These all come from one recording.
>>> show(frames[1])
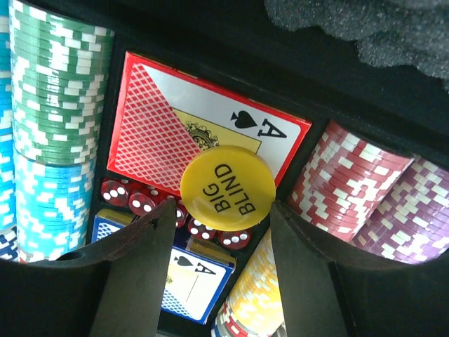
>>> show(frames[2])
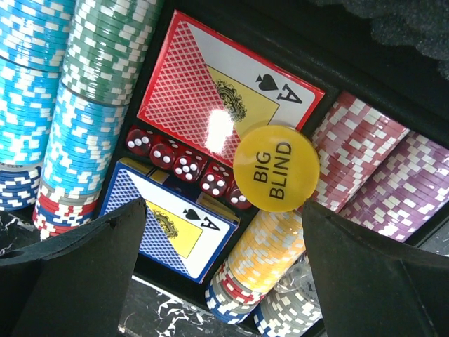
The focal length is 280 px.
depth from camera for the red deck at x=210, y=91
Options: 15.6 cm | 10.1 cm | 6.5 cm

15.6 cm

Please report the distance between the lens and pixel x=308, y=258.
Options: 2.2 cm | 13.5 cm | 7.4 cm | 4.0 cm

13.5 cm

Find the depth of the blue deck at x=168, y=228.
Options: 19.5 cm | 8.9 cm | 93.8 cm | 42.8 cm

19.5 cm

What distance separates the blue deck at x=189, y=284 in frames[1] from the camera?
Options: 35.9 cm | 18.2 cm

18.2 cm

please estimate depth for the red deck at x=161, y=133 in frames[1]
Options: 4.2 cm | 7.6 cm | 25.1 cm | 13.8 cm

13.8 cm

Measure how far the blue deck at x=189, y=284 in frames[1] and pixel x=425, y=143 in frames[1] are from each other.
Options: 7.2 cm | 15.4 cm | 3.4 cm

15.4 cm

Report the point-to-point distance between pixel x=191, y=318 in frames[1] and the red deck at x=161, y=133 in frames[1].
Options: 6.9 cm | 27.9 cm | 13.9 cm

13.9 cm

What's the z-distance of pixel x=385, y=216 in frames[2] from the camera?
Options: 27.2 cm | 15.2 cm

15.2 cm

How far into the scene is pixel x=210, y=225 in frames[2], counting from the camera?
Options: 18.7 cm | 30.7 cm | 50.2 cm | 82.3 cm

18.7 cm

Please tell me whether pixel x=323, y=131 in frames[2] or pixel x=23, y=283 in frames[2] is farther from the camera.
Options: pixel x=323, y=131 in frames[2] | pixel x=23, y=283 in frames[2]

pixel x=323, y=131 in frames[2]

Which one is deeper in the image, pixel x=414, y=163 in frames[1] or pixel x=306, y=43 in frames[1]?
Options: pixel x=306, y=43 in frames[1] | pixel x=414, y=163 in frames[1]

pixel x=414, y=163 in frames[1]

